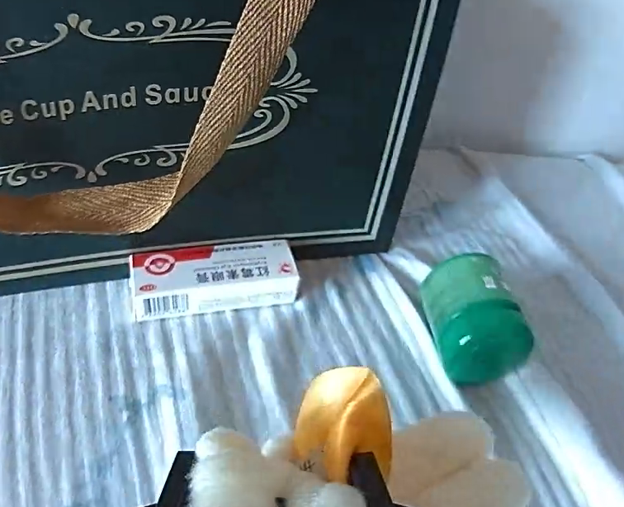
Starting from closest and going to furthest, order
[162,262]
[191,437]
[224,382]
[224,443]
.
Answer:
[224,443], [191,437], [224,382], [162,262]

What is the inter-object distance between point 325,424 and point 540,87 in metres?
0.361

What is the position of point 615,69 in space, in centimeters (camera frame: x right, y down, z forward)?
(26.9, -17.4, 37.7)

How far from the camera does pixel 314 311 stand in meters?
0.226

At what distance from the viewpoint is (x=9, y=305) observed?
0.666 feet

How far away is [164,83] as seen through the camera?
168 millimetres

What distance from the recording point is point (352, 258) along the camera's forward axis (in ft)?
0.843

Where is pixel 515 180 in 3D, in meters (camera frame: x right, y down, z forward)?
(0.149, -0.057, 0.352)

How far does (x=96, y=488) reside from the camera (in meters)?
0.150

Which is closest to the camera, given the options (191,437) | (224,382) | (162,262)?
(191,437)

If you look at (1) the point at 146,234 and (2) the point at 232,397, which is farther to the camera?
(1) the point at 146,234

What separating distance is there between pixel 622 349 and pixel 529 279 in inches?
2.62

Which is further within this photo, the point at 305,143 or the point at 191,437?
the point at 305,143

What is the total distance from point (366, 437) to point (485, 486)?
40 mm

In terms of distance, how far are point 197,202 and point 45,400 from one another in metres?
0.101

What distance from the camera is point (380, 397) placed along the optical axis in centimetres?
11.9

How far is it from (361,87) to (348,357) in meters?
0.110

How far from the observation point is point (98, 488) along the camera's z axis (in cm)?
15.0

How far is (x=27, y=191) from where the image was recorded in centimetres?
17.7

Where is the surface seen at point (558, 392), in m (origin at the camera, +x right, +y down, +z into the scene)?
(0.113, 0.059, 0.207)

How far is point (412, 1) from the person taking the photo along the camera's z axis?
173mm

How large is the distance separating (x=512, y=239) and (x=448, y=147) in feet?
0.385

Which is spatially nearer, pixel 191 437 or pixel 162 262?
pixel 191 437
